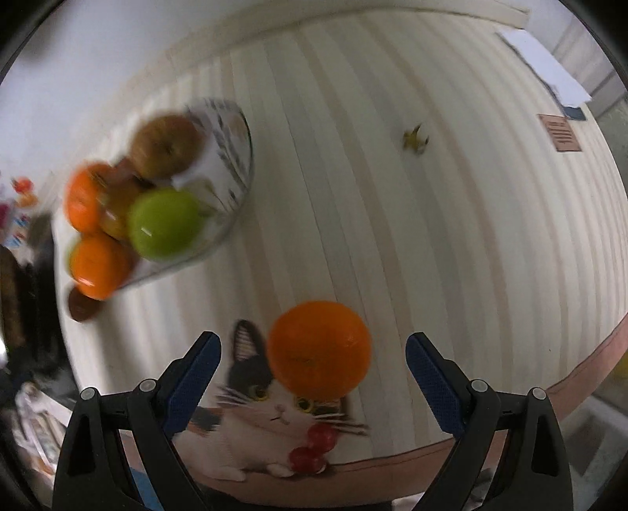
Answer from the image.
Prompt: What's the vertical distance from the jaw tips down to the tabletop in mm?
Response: about 46 mm

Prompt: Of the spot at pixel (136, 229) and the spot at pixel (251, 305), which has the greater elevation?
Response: the spot at pixel (136, 229)

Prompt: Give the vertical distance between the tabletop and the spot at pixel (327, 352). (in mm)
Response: about 48 mm

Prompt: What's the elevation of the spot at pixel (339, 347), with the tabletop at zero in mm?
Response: about 47 mm

